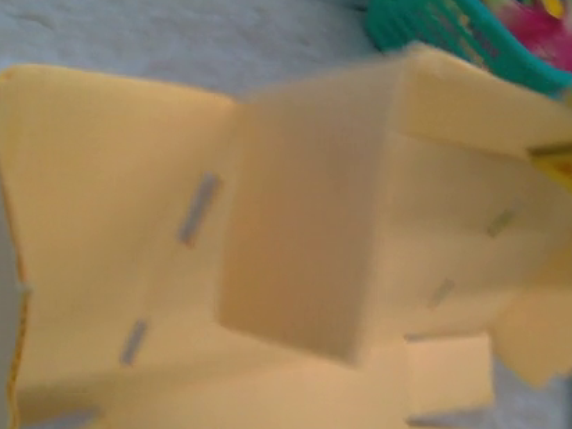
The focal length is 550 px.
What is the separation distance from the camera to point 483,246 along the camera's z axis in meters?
0.219

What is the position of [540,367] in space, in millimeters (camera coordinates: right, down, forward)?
(125, 75, 259)

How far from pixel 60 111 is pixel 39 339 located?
0.190 ft

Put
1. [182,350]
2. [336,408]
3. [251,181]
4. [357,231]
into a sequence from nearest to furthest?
[357,231]
[251,181]
[182,350]
[336,408]

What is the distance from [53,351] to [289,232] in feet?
0.234

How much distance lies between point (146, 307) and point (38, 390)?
3.4 cm

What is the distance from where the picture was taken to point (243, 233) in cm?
10.0

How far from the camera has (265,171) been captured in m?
0.097

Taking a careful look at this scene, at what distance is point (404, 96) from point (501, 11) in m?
0.484

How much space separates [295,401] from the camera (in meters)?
0.202

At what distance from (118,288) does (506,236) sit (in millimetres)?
161

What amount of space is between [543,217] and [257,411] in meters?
0.138

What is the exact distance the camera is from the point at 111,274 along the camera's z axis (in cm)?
11.8

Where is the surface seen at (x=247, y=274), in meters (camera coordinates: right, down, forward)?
(-0.007, 0.011, 0.097)

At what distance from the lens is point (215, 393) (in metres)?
0.178

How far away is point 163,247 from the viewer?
0.392ft

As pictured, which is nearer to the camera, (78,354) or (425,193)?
(78,354)

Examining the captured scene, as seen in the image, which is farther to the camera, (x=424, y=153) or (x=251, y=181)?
(x=424, y=153)

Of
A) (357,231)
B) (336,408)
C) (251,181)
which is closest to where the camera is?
(357,231)

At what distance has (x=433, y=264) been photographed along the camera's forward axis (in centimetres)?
21.3

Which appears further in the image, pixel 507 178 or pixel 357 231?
pixel 507 178

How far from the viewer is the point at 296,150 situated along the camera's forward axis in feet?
0.301

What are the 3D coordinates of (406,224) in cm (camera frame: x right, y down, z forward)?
(4.1, 0.3, 18.5)
